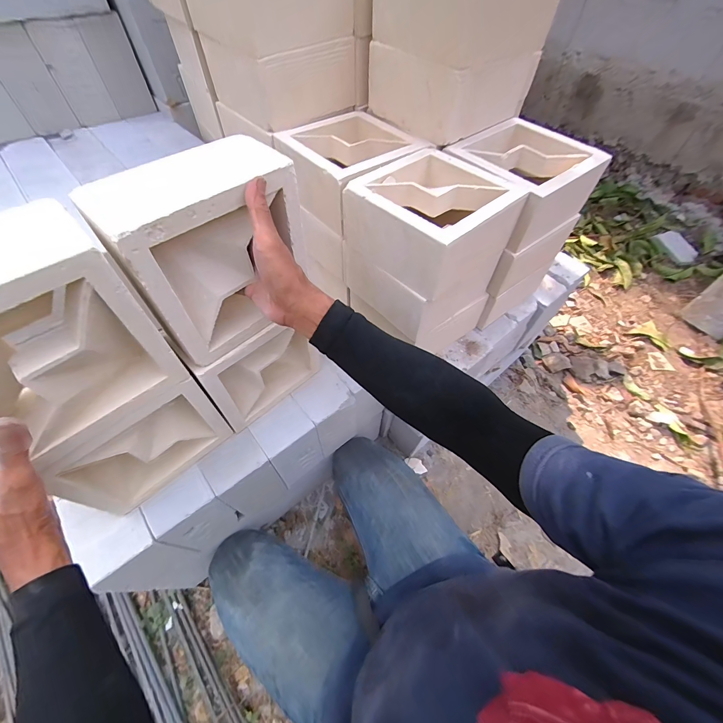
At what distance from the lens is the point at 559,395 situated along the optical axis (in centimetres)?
103.1

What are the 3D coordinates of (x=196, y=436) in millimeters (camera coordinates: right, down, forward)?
(-255, 117, 501)

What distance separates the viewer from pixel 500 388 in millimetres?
1060

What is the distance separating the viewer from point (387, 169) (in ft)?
1.630

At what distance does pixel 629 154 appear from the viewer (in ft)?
4.194

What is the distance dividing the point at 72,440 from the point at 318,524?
60.0cm

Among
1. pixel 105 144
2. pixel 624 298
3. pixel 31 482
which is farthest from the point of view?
pixel 624 298

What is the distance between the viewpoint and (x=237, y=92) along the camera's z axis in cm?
55.4

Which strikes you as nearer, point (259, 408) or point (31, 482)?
point (31, 482)

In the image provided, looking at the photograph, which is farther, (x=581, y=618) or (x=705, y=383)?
(x=705, y=383)

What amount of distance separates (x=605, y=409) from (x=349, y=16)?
1148mm

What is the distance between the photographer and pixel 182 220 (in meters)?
0.296

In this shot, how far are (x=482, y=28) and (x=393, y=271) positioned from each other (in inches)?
12.66

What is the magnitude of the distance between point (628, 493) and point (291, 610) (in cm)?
52.6

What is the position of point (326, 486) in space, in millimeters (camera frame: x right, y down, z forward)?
(-95, 341, 884)

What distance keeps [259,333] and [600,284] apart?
4.322ft

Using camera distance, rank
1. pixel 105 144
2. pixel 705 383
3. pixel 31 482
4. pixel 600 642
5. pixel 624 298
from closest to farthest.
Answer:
pixel 600 642
pixel 31 482
pixel 105 144
pixel 705 383
pixel 624 298

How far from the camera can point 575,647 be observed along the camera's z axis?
0.625 ft

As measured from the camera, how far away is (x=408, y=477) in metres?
0.662

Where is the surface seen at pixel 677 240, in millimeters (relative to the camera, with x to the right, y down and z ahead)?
(1168, -445, 1196)

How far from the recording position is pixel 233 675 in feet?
2.172

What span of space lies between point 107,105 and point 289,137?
0.602 meters

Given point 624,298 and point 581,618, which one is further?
point 624,298
